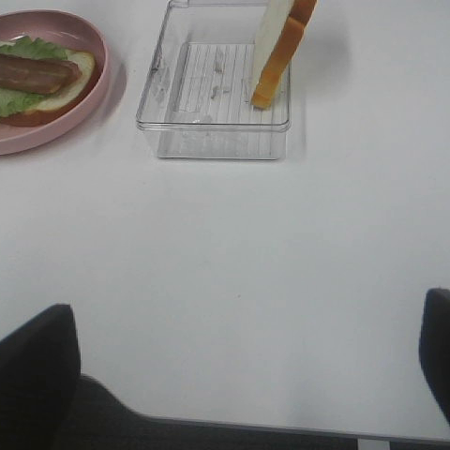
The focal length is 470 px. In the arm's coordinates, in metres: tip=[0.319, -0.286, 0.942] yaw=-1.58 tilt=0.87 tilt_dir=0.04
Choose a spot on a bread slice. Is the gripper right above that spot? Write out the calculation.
Bread slice: pixel (279, 35)
Spot straight below the gripper: (252, 413)
Gap right in the picture: about 0.030 m
Gap up in the picture: about 0.283 m
Picture right, in the arm's axes = (cos(yaw), sin(yaw)) = (cos(-1.58), sin(-1.58)) = (-0.009, -1.000)
Picture up, in the arm's axes = (-sin(yaw), cos(yaw)) = (1.000, -0.009)
Move = gap right * picture right + gap up * picture up = 0.030 * (-0.009, -1.000) + 0.283 * (1.000, -0.009) = (0.283, -0.033) m
Target = tip + move = (0.319, -0.286) + (0.283, -0.033) = (0.602, -0.319) m
Length of the move = sqrt(0.283^2 + (-0.033)^2) = 0.285 m
Lined up (within 0.02 m)? 0.285 >= 0.02, so no
